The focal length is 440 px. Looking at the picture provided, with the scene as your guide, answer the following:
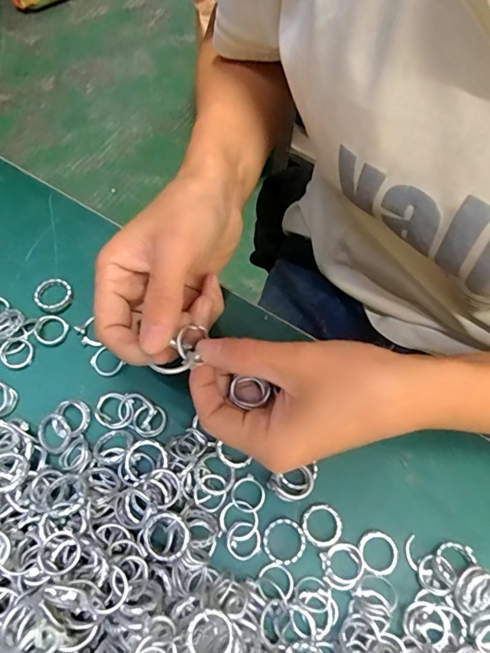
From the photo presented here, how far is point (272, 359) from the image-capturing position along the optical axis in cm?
20.9

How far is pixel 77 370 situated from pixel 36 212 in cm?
12.5

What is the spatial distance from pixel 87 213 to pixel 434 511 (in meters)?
0.304

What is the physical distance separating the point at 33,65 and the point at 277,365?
5.225 ft

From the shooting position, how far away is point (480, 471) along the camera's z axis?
0.890ft

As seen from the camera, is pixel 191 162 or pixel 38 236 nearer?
pixel 191 162

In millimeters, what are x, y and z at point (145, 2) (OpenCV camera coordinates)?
(-338, -1097, 1498)

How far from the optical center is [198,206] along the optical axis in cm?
23.3

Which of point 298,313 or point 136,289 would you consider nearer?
point 136,289

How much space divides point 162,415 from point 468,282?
0.193 meters

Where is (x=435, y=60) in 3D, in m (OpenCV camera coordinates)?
(0.084, -0.117, 0.195)

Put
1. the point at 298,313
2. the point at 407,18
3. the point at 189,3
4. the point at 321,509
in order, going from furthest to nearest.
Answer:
1. the point at 189,3
2. the point at 298,313
3. the point at 321,509
4. the point at 407,18

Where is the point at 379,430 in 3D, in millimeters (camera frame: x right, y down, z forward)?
(62, 48, 204)

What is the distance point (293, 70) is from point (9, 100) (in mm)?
1412

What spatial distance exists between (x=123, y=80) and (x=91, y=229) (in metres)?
1.276

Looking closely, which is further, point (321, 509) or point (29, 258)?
point (29, 258)

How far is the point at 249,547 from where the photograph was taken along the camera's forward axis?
0.255 metres

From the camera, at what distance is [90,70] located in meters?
1.368

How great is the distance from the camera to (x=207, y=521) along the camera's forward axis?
0.255 meters

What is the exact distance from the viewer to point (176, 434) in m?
0.274

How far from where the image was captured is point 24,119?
4.281 feet

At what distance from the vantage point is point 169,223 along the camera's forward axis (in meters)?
0.225

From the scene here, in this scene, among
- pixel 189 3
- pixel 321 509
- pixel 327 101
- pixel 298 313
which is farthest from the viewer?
pixel 189 3
